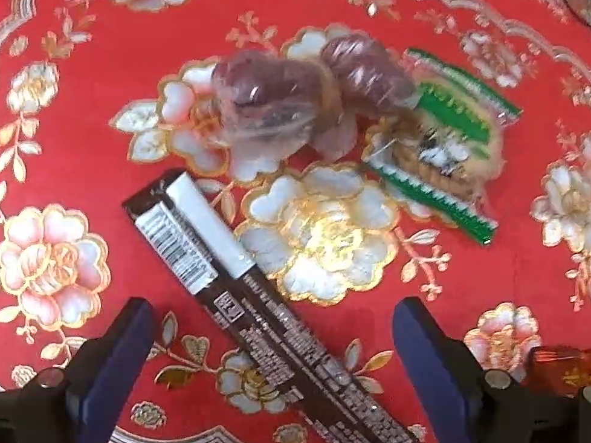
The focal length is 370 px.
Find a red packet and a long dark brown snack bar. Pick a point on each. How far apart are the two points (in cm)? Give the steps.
Red packet: pixel (558, 368), depth ≈ 12.6 cm
Long dark brown snack bar: pixel (172, 213), depth ≈ 12.3 cm
Difference in the image plane ≈ 18.8 cm
Depth difference = 12.6 - 12.3 = 0.3 cm
Distance = √(difference in the image plane² + depth difference²) = √(18.8² + 0.3²) = 18.8 cm
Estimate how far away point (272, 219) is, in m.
0.14
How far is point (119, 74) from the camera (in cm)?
14.3
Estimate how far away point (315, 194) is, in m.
0.14
